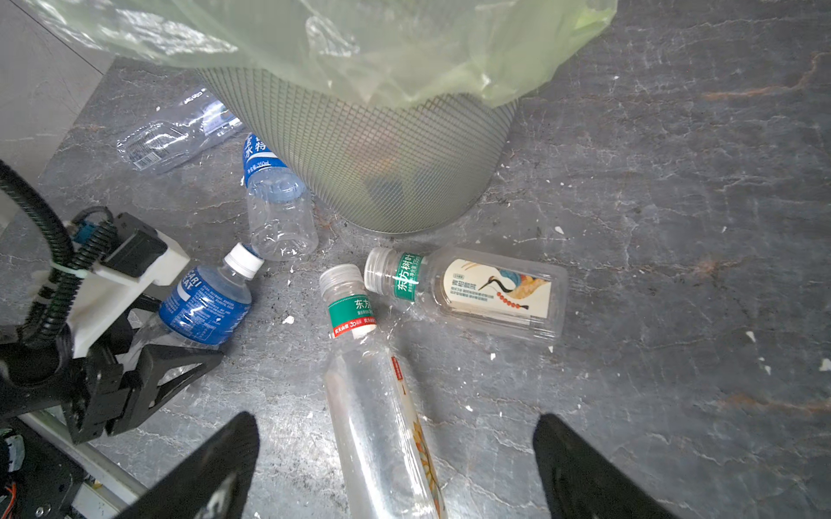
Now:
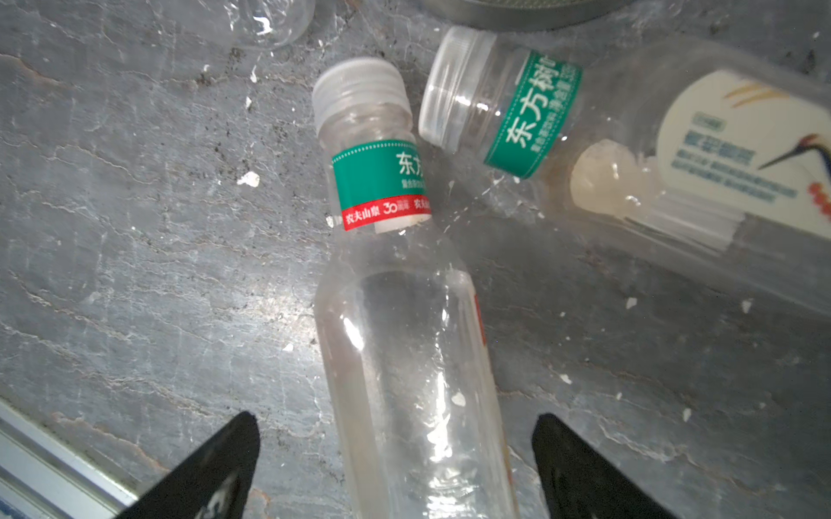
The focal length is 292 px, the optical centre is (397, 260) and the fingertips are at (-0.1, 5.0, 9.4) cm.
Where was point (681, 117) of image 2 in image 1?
[449, 275]
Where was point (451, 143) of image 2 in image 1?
[379, 291]
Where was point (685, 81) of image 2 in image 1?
[448, 263]
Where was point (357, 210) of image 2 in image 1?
[339, 327]
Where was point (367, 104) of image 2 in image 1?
[343, 282]
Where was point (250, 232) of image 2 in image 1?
[289, 348]
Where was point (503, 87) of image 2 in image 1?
[393, 268]
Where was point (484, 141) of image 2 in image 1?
[391, 289]
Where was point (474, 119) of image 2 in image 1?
[385, 281]
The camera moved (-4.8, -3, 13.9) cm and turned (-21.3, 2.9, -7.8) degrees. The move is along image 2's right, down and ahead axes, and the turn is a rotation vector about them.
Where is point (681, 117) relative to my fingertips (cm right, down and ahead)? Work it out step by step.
Match in image 1: (449, 275)
Lens distortion: small
Without the rotation = (449, 275) rotated by (21.3, -2.9, 7.8) degrees = (441, 170)
Shift in x = 441 - 681 = -240 px
Pixels from centre = 441 - 397 = 44 px
Depth = (focal length × move right - pixels from centre × move ahead) / shift = (292 × (-4.8) - 44 × 13.9) / (-240) = (-1401.6 - 611.6) / (-240) = -2013.2 / (-240) = 8.4 cm
Right of the camera ≈ 8.2 cm
Down from the camera ≈ -3.9 cm
Offset = (right, down, depth) - fingertips = (8.2, -3.9, 8.4) - (-0.1, 5.0, 9.4) = (8.3, -8.9, -1.0) cm
Between the fingers? no
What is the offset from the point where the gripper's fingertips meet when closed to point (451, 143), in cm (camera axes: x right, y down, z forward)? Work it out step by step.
Match in image 1: (379, 291)
Lens distortion: small
Without the rotation = (379, 291) rotated by (21.3, -2.9, 7.8) degrees = (367, 177)
Shift in x = 367 - 451 = -84 px
Pixels from centre = 367 - 397 = -30 px
Depth = (focal length × move right - pixels from centre × move ahead) / shift = (292 × (-4.8) - (-30) × 13.9) / (-84) = (-1401.6 - (-417)) / (-84) = -984.6 / (-84) = 11.7 cm
Right of the camera ≈ 2.2 cm
Down from the camera ≈ -4.4 cm
Offset = (right, down, depth) - fingertips = (2.2, -4.4, 11.7) - (-0.1, 5.0, 9.4) = (2.3, -9.4, 2.3) cm
Between the fingers? no
